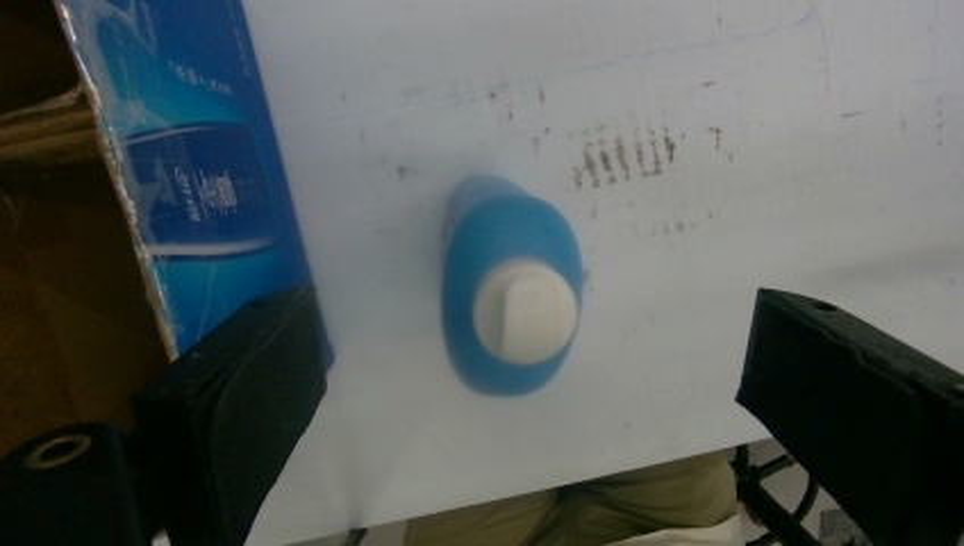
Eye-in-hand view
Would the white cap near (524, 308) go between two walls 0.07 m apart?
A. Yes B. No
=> A
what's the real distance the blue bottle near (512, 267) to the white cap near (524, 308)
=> 0.014 m.
